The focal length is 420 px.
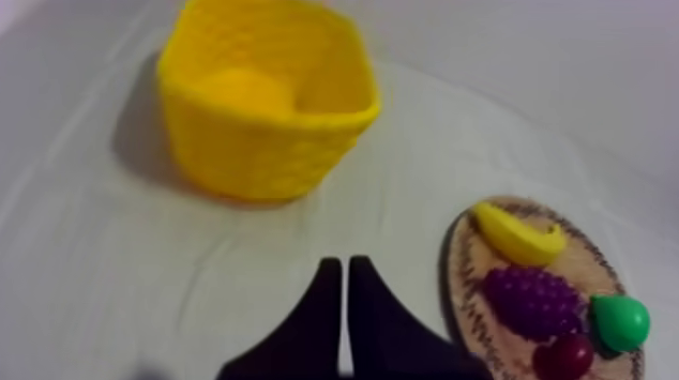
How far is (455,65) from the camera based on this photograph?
705 millimetres

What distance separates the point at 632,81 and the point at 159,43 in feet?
2.896

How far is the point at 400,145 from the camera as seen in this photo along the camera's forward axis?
21.26 inches

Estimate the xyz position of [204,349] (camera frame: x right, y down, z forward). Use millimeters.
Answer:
(-98, 115, 273)

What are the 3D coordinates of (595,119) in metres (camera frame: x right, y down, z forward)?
(0.551, -0.154, 0.759)

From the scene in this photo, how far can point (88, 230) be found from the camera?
11.86 inches

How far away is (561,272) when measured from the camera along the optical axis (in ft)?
1.549

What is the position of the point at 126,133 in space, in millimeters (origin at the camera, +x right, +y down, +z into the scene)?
(-221, -60, 388)

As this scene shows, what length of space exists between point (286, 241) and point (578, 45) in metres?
0.658

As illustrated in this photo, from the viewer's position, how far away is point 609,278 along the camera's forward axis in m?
0.494

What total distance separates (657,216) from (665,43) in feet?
1.257

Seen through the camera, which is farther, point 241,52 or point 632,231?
point 632,231

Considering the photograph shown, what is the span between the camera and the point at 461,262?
410 mm

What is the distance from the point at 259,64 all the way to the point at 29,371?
0.419 m

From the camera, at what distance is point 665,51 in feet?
2.062

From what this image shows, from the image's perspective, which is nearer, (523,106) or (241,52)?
(241,52)

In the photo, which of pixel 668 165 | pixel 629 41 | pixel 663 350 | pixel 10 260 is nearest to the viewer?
pixel 10 260

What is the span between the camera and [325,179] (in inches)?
17.55

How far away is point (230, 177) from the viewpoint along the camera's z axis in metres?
0.340

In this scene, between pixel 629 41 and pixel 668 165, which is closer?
pixel 629 41

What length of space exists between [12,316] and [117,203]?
140mm

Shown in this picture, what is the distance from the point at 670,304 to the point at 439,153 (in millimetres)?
485

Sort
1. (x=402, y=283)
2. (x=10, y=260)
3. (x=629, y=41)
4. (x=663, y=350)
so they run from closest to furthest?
(x=10, y=260)
(x=402, y=283)
(x=663, y=350)
(x=629, y=41)
